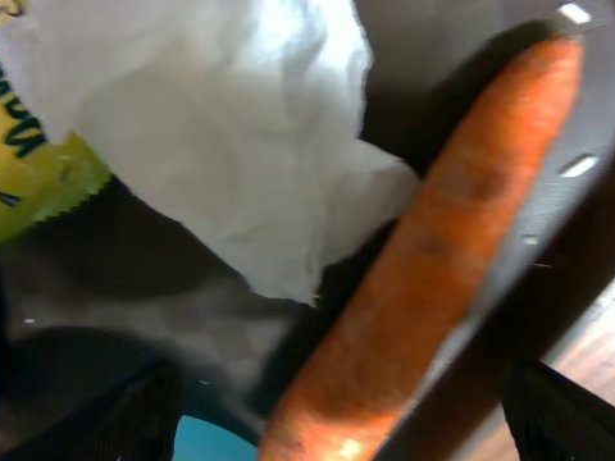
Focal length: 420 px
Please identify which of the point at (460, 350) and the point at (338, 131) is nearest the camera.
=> the point at (338, 131)
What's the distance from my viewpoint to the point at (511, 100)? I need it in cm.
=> roughly 7.9 cm
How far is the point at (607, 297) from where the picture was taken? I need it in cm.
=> roughly 10.1 cm
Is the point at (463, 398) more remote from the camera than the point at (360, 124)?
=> yes
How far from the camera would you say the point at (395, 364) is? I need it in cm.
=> roughly 9.4 cm
